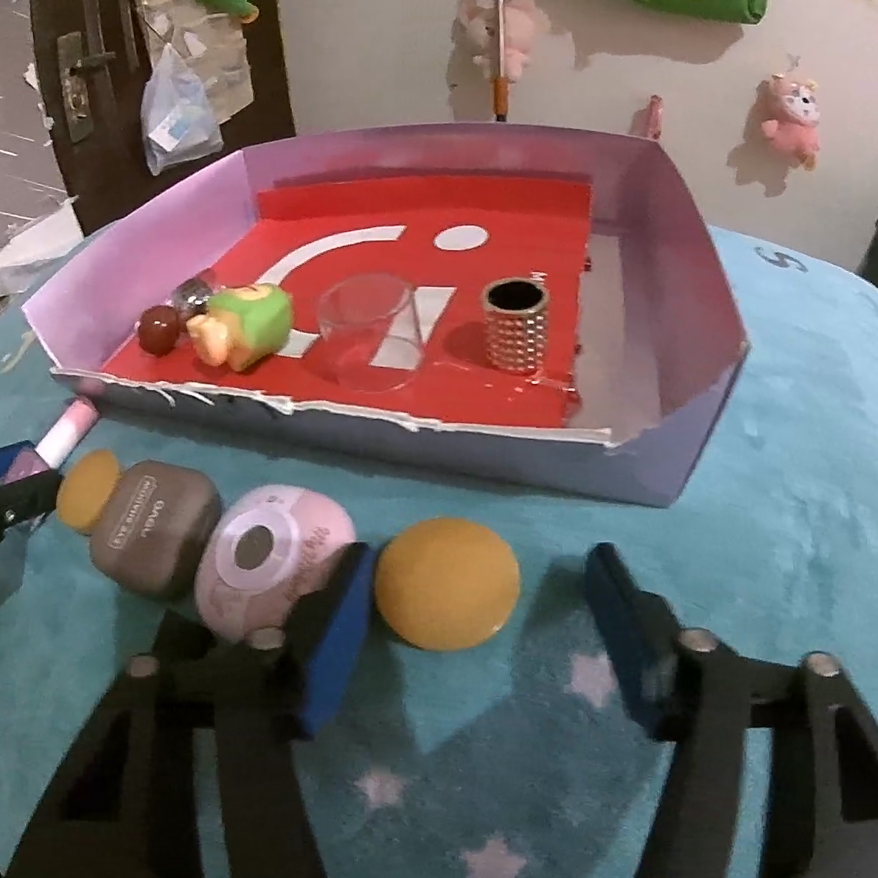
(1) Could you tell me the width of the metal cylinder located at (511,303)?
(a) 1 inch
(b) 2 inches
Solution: a
